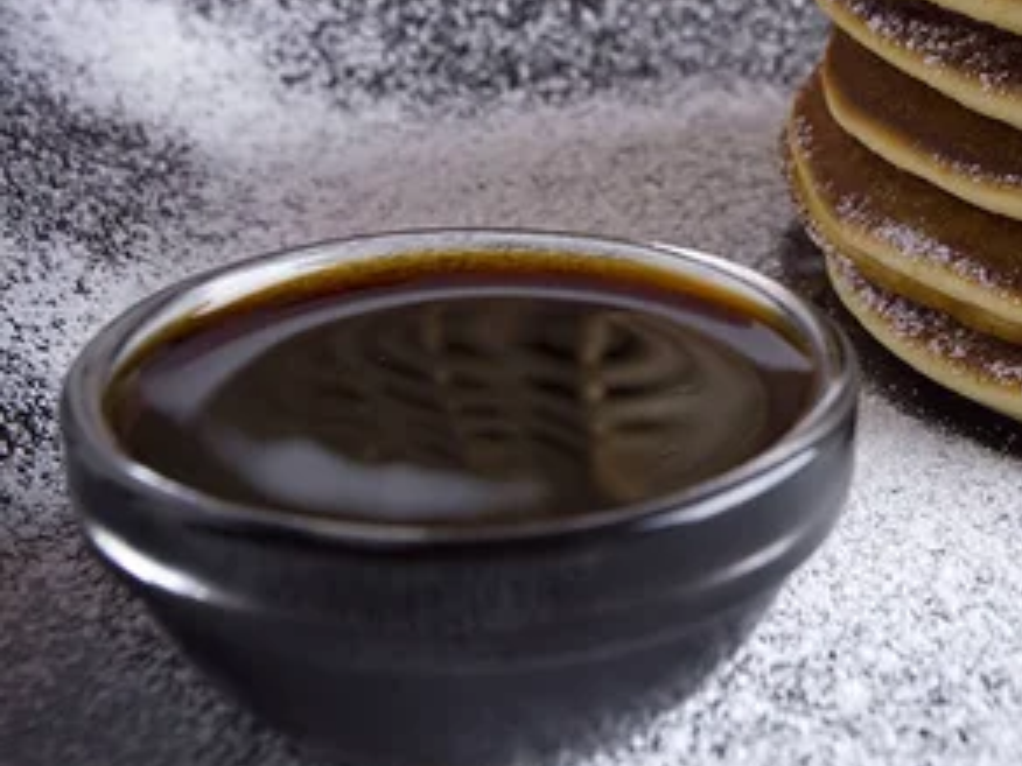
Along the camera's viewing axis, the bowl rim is 0.385 meters out.
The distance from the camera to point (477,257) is 0.385 meters.
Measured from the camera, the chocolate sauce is 0.356 meters away.
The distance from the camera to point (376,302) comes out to 0.378 meters.
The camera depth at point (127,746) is 0.345 meters.
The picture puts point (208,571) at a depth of 0.329 meters.
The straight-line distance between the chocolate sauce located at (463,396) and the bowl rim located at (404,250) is 0.032 meters.
